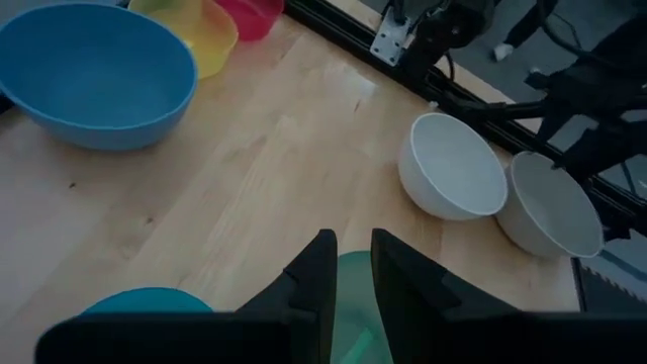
Distance the end effector must still advance to draw level with the green bowl at pixel (354, 302)?
=> 18.1 cm
